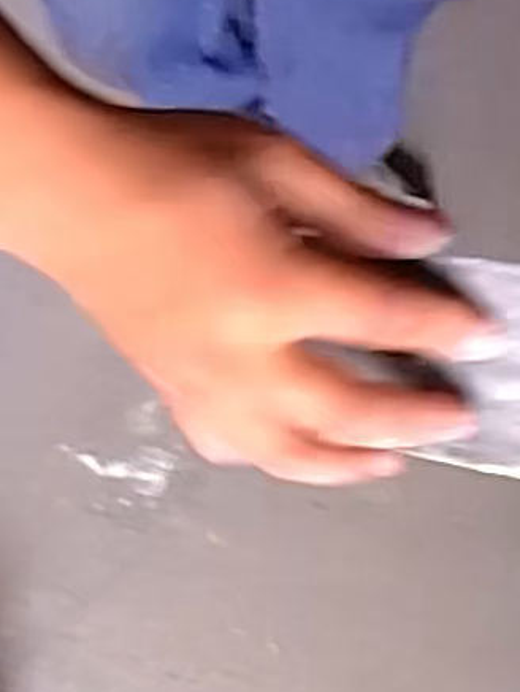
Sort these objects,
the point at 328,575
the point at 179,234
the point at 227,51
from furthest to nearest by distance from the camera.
1. the point at 328,575
2. the point at 227,51
3. the point at 179,234

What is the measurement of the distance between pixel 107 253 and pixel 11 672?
79.0 centimetres

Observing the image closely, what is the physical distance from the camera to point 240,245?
0.970 feet

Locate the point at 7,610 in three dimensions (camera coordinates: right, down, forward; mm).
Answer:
(-247, 259, 1014)

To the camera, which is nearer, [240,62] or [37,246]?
[37,246]

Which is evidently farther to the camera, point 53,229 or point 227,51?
point 227,51

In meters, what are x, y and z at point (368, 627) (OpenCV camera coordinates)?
(0.108, 0.281, 1.007)

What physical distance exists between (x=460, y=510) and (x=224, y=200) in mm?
782

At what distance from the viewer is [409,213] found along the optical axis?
12.76 inches

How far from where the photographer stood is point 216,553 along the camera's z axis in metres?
1.018

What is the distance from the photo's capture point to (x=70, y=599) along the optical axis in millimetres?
1011

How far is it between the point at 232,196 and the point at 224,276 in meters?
0.023

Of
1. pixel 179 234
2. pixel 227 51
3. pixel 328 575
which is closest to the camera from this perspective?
pixel 179 234

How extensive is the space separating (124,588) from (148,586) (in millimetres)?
24

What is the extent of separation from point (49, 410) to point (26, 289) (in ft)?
0.427

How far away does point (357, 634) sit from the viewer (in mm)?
1006

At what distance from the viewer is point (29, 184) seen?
312 mm

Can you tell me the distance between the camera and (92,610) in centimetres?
100.8

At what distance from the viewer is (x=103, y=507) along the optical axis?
1.034 meters

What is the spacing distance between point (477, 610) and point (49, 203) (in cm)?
80.4

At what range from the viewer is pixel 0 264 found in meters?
1.097

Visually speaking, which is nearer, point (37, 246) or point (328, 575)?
point (37, 246)

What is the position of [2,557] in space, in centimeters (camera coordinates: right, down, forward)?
(-25.4, 21.0, 102.6)
